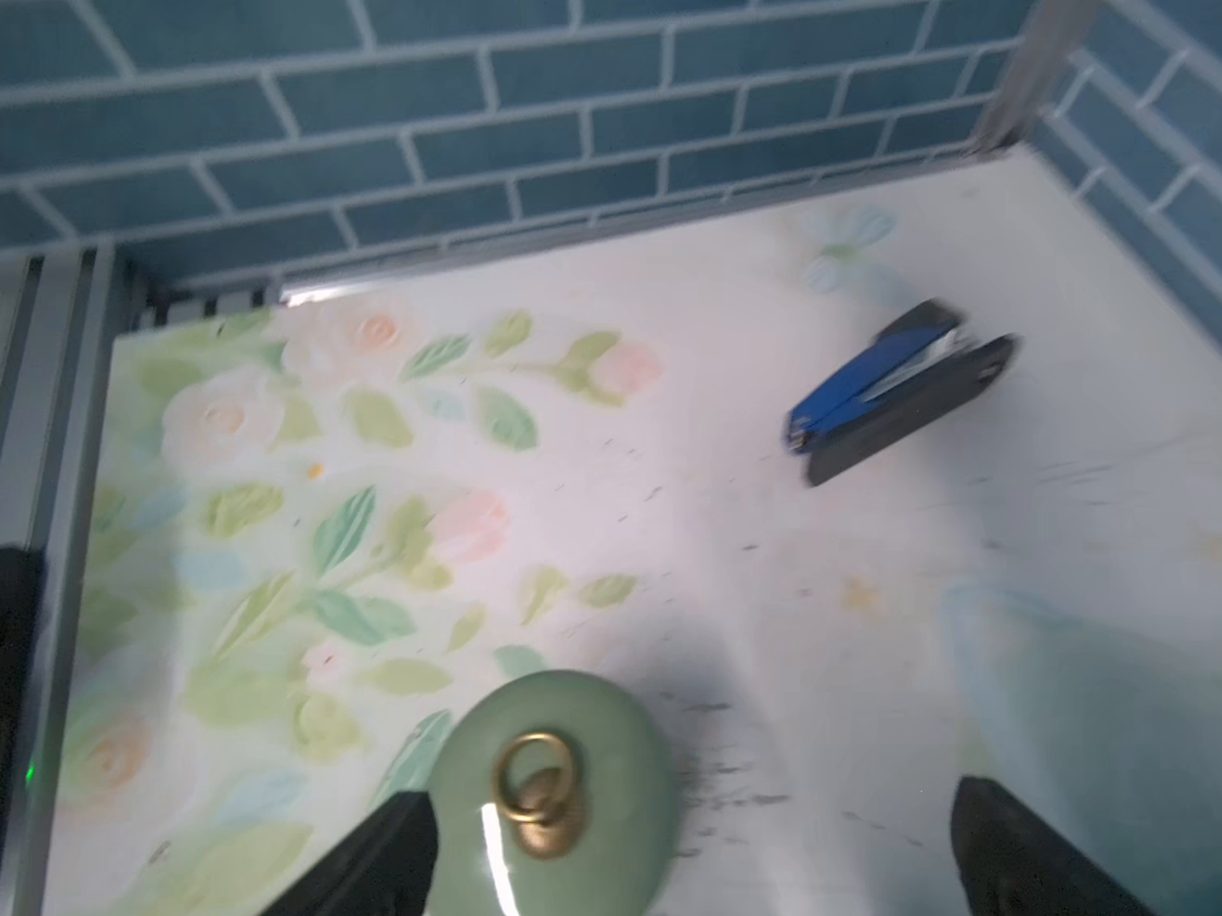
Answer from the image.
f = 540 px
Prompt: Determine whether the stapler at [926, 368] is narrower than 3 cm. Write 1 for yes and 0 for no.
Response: 0

